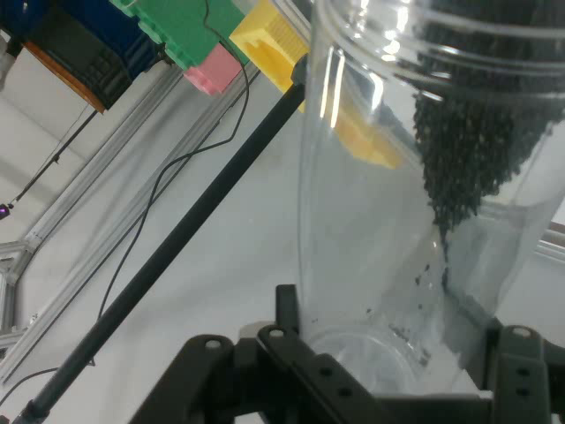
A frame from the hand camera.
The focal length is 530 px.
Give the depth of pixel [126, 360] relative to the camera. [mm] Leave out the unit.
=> 1516
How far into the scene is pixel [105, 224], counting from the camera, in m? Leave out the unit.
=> 2.444
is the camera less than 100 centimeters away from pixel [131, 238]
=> no
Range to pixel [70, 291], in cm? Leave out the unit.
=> 220.5
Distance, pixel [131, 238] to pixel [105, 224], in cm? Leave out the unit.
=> 32.1
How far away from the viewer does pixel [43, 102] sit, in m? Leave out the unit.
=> 3.335
